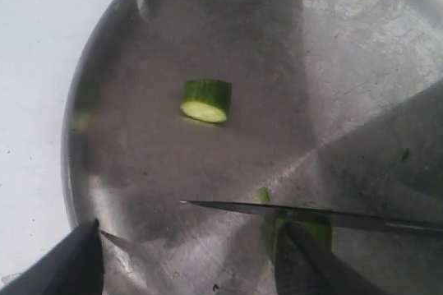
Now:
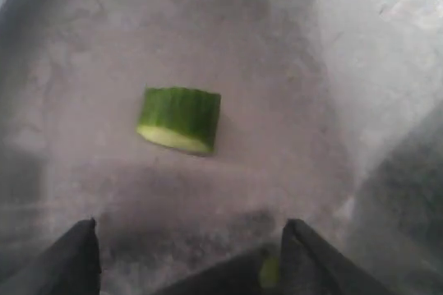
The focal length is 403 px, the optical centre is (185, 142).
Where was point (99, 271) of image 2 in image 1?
on the gripper
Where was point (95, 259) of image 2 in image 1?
on the gripper
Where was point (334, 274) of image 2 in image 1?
on the gripper
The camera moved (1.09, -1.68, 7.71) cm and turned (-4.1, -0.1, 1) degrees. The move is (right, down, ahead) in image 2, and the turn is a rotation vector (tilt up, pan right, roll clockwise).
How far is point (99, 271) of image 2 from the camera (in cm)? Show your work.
Same point in image 1: it moves with the camera, so can't triangulate
Depth by eye ≈ 11.9 cm
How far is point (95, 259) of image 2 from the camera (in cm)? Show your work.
Same point in image 1: it moves with the camera, so can't triangulate
Depth by eye ≈ 11.2 cm
